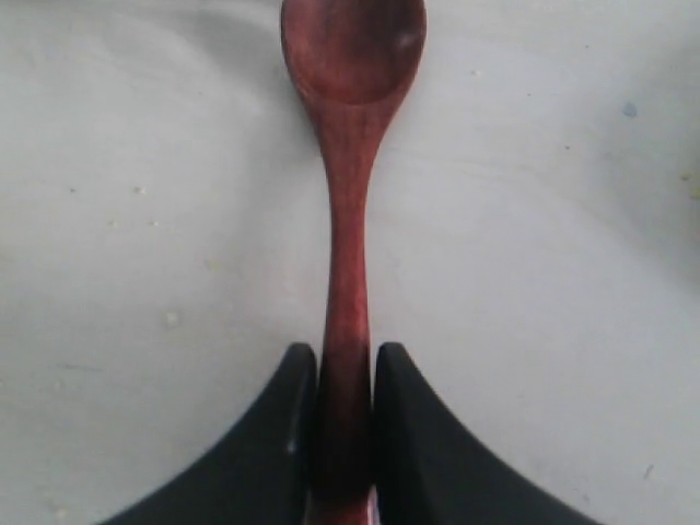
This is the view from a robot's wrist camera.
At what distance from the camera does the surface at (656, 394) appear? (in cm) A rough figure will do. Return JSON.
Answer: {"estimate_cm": 13}
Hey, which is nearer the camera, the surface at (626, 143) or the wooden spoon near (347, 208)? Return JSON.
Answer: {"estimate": "wooden spoon near (347, 208)"}
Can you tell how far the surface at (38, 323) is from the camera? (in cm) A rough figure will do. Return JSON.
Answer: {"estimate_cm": 15}
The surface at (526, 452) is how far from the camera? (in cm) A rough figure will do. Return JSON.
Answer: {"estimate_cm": 13}
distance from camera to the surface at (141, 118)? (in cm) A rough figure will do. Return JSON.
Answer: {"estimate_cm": 17}
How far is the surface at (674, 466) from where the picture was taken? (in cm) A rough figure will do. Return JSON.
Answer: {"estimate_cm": 13}
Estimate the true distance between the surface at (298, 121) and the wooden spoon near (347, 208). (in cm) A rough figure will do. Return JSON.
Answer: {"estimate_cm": 4}
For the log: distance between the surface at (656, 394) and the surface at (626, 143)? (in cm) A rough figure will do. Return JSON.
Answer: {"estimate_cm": 7}
